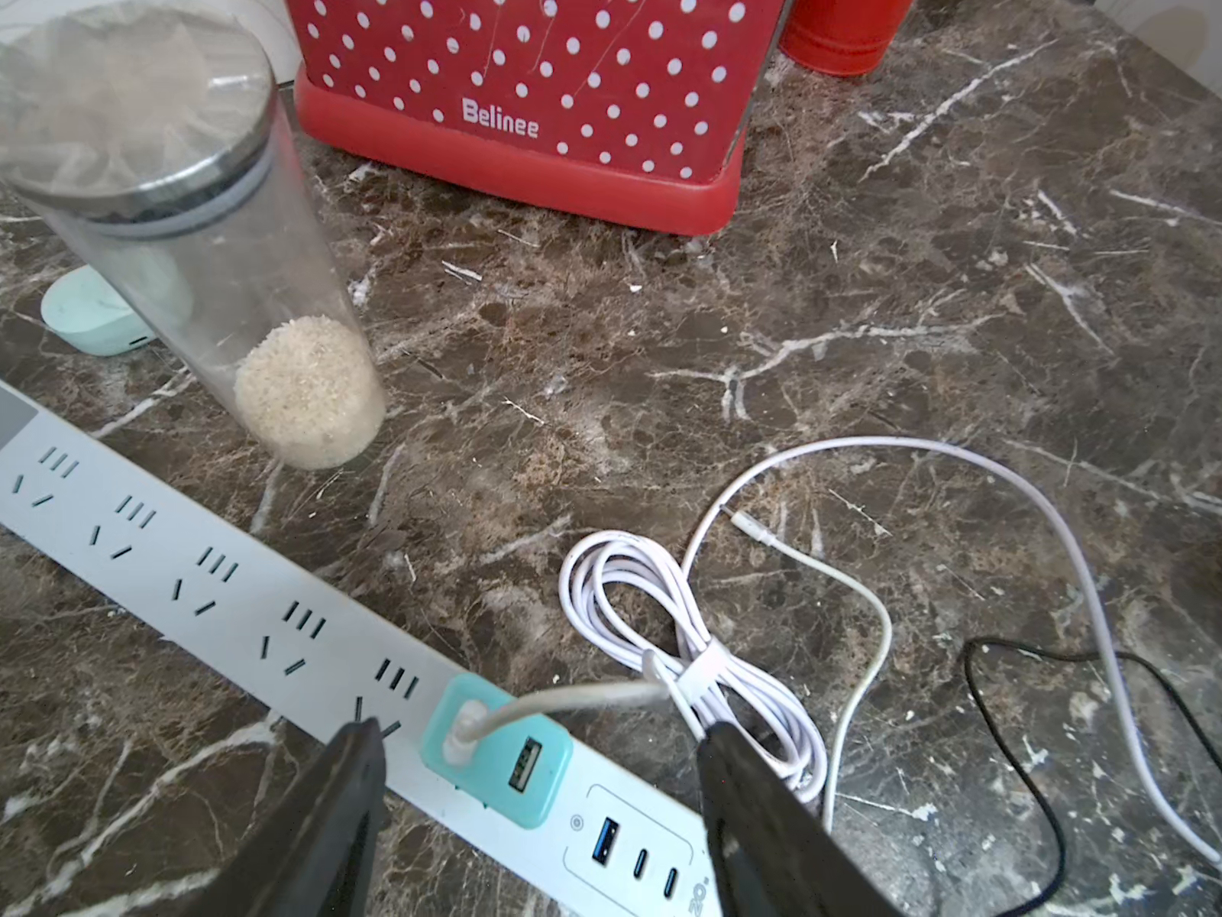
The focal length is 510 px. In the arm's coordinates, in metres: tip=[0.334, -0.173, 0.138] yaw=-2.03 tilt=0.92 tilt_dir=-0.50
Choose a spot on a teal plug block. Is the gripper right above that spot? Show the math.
Teal plug block: at (500, 770)
Spot straight below the gripper: (527, 739)
Gap right in the picture: about -0.008 m
Gap up in the picture: about -0.007 m
Picture right, in the arm's axes = (cos(yaw), sin(yaw)) = (cos(-2.03), sin(-2.03)) = (-0.443, -0.896)
Picture up, in the arm's axes = (-sin(yaw), cos(yaw)) = (0.896, -0.443)
Move = gap right * picture right + gap up * picture up = -0.008 * (-0.443, -0.896) + (-0.007) * (0.896, -0.443) = (-0.003, 0.010) m
Target = tip + move = (0.334, -0.173) + (-0.003, 0.010) = (0.331, -0.163) m
Distance to move = sqrt((-0.003)^2 + 0.010^2) = 0.010 m
Lined up (within 0.02 m)? 0.010 < 0.02, so yes
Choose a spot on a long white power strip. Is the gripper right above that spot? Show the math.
Long white power strip: at (191, 556)
Spot straight below the gripper: (527, 739)
Gap right in the picture: about -0.133 m
Gap up in the picture: about 0.059 m
Picture right, in the arm's axes = (cos(yaw), sin(yaw)) = (cos(-2.03), sin(-2.03)) = (-0.443, -0.896)
Picture up, in the arm's axes = (-sin(yaw), cos(yaw)) = (0.896, -0.443)
Move = gap right * picture right + gap up * picture up = -0.133 * (-0.443, -0.896) + 0.059 * (0.896, -0.443) = (0.112, 0.093) m
Target = tip + move = (0.334, -0.173) + (0.112, 0.093) = (0.446, -0.080) m
Distance to move = sqrt(0.112^2 + 0.093^2) = 0.146 m
Lined up (within 0.02 m)? 0.146 >= 0.02, so no
